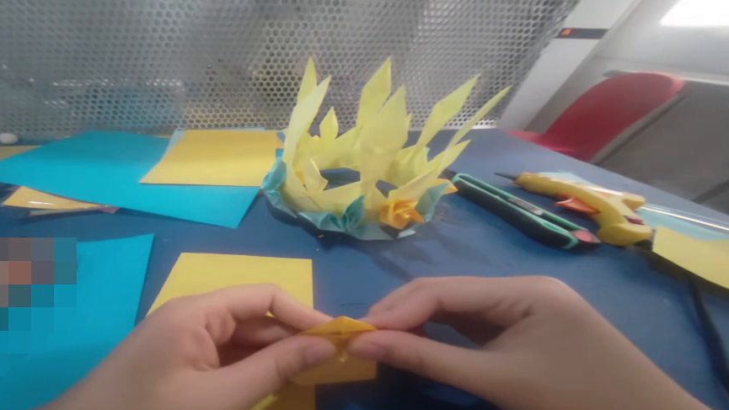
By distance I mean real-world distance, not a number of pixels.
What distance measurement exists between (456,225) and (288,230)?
0.528 ft

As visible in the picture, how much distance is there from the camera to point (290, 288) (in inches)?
6.88

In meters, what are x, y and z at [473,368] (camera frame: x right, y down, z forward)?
(0.039, 0.081, 0.110)

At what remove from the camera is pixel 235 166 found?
1.008 ft

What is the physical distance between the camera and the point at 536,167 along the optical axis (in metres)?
0.46

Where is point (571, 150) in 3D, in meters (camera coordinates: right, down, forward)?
(1.167, -0.415, 2.094)

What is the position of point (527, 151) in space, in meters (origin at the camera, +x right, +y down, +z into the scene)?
(0.244, -0.110, 0.536)

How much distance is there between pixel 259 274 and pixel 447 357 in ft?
0.41

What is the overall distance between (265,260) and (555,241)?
24.6 cm

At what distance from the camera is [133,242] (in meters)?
0.17

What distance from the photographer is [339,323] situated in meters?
0.11

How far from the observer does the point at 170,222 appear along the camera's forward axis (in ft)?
0.68

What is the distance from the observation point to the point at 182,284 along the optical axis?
0.15 meters

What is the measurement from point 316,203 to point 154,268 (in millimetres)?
146

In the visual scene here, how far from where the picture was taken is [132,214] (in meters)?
0.20

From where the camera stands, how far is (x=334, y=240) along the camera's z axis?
0.23 metres
